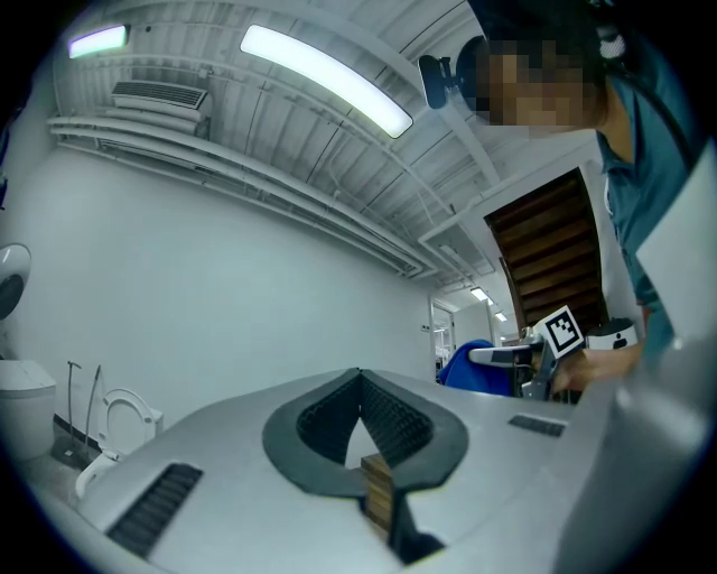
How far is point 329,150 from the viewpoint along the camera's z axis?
1273 mm

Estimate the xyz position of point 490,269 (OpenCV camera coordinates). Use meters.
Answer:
(2.401, -0.319, 2.616)

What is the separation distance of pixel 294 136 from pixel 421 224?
170.5cm

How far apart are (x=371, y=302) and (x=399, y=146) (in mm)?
1616

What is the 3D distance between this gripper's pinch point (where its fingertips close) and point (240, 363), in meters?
1.388

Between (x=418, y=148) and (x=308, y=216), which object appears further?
(x=308, y=216)

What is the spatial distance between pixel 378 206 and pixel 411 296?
1379mm

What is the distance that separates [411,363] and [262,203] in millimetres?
2508

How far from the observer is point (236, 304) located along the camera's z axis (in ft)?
3.805

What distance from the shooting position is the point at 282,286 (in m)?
1.428

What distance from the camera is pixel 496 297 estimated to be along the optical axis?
3469 millimetres

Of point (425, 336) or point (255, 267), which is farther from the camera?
point (425, 336)

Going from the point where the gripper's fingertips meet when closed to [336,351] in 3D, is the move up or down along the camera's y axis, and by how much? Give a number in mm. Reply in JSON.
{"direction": "down", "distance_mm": 558}

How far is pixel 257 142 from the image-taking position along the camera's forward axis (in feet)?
3.789

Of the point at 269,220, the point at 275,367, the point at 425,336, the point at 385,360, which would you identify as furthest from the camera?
the point at 425,336

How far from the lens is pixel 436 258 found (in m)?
2.556

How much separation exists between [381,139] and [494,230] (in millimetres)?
1572

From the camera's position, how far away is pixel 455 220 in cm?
152.6

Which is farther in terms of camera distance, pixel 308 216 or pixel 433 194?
pixel 308 216

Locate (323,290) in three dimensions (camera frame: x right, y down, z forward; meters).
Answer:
(-0.344, 0.038, 1.650)

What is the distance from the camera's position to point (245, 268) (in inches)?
50.24

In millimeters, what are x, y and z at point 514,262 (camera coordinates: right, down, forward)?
(2031, -315, 1721)

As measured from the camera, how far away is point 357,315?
5.917 ft

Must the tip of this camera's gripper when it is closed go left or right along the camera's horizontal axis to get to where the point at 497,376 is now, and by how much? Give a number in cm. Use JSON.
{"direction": "right", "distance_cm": 25.1}

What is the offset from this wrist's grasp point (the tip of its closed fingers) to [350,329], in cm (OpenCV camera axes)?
(-8.9, 37.6, 158.8)

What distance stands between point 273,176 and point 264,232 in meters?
0.530

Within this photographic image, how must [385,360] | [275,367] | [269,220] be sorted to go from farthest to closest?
1. [385,360]
2. [269,220]
3. [275,367]
